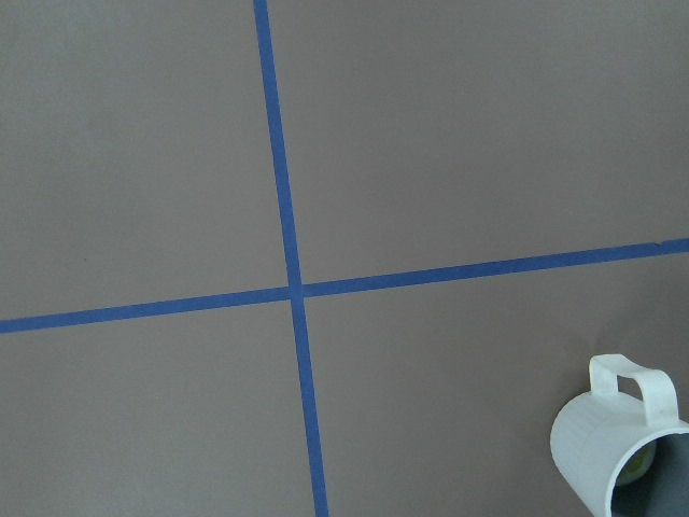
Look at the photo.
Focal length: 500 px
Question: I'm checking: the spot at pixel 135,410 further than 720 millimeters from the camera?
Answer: nope

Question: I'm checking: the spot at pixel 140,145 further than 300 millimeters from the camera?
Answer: yep

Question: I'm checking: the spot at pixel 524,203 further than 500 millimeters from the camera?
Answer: nope

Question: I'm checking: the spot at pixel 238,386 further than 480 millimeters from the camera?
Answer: nope

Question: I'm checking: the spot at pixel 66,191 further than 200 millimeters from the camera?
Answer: yep

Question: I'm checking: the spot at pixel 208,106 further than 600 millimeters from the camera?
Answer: nope

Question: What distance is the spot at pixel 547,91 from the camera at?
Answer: approx. 366 millimeters

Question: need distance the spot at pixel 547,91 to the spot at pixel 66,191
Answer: approx. 368 millimeters

